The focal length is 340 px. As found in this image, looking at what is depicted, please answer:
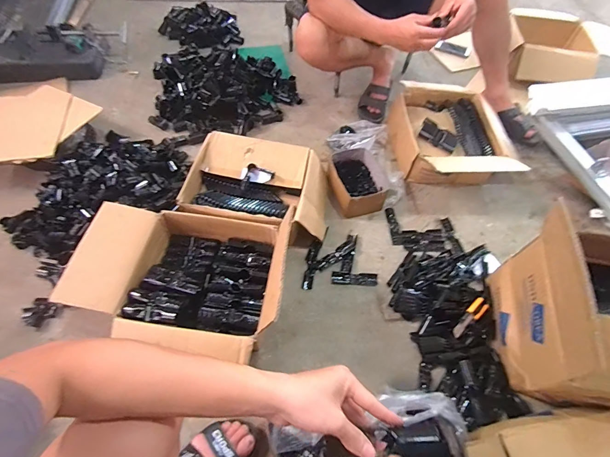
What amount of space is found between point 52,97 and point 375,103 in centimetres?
110.9

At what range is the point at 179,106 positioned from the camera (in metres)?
1.198

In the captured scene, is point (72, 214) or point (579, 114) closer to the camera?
point (72, 214)

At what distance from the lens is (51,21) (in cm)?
144.2

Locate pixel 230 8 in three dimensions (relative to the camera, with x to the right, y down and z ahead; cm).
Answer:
(-37.8, -111.8, 170.6)

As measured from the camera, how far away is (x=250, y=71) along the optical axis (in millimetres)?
1284

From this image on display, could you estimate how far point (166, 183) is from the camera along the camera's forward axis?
1.032 metres

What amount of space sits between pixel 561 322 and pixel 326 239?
1.867ft

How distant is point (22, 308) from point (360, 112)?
48.70 inches

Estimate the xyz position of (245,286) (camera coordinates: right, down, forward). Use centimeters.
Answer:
(-14.1, 13.8, 79.5)

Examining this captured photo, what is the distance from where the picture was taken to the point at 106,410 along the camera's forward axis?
1.073 feet

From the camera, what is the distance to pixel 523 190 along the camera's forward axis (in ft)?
3.646

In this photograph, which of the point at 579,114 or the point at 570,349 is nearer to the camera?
the point at 570,349

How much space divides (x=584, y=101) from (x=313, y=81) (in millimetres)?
942

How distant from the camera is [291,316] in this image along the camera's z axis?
0.867m

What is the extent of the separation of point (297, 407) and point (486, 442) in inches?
17.84

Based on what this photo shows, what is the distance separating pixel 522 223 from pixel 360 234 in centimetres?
51.9

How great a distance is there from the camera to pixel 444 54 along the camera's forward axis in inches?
61.40

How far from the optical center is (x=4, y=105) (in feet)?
3.447

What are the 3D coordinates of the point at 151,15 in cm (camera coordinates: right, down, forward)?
(-71.9, -99.7, 156.8)

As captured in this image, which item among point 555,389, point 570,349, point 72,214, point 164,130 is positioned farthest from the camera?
point 164,130

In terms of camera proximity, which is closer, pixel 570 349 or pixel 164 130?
pixel 570 349

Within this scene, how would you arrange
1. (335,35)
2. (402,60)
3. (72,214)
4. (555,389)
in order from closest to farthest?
(555,389) → (72,214) → (335,35) → (402,60)
